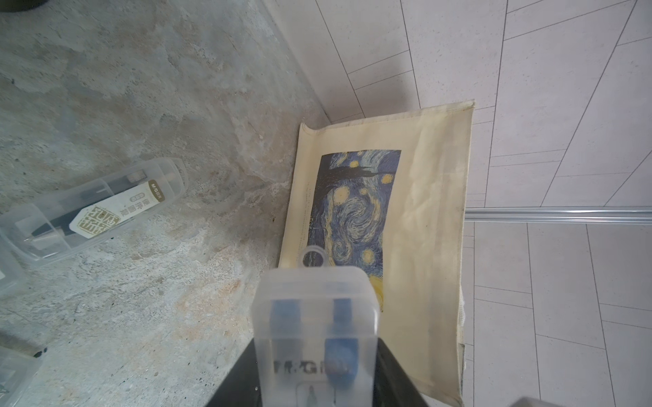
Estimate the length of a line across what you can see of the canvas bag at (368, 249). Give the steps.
Physical size ≈ 26.0 cm
Edges: (282, 246), (460, 253)
Size in pixels = √((460 - 282)² + (253 - 246)²) = 178 px
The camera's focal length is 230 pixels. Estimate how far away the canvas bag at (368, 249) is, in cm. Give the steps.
Distance from the camera = focal length × physical size / size in pixels = 230 × 26.0 / 178 = 33.6 cm
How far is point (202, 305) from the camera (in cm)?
28.1
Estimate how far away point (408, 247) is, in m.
0.269
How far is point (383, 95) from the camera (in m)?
0.486
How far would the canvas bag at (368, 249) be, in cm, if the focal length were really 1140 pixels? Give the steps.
Distance from the camera = focal length × physical size / size in pixels = 1140 × 26.0 / 178 = 166.5 cm
